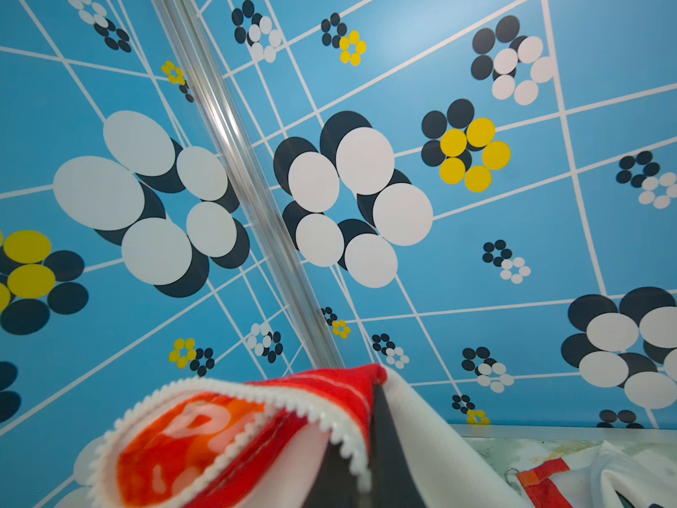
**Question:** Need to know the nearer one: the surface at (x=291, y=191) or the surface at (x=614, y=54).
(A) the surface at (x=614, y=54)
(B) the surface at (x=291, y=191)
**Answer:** A

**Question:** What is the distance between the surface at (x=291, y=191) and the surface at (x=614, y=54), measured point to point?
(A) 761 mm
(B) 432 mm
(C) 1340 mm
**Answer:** B

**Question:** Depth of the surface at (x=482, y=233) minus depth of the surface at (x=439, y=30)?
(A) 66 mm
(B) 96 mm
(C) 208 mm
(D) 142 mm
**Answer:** A

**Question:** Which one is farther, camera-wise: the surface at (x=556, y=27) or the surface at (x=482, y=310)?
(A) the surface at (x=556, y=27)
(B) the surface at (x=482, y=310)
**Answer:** B

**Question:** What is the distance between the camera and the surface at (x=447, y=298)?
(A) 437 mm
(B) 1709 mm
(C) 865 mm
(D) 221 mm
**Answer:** A

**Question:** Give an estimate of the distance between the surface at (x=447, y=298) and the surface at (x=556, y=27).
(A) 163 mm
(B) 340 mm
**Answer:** B

